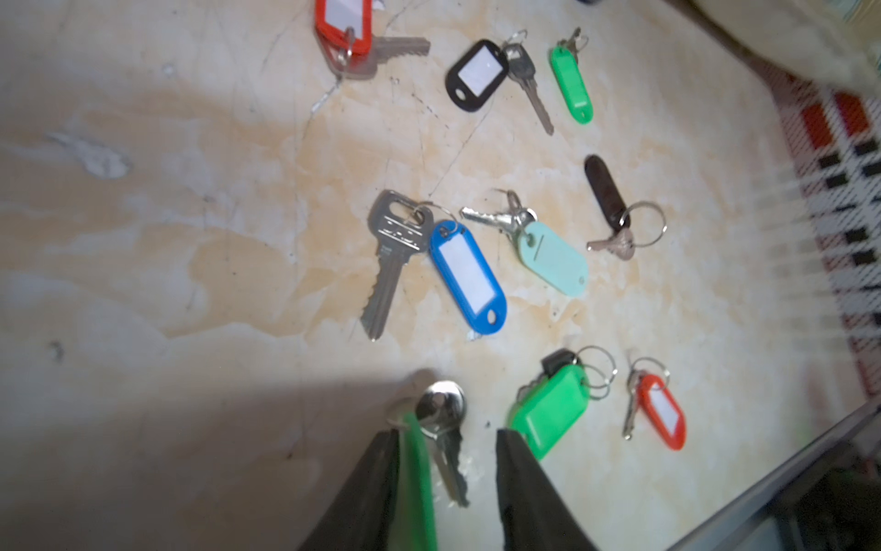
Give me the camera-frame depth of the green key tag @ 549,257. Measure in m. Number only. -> 0.158
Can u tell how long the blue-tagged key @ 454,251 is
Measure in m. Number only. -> 0.049
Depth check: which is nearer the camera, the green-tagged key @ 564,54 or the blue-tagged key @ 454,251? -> blue-tagged key
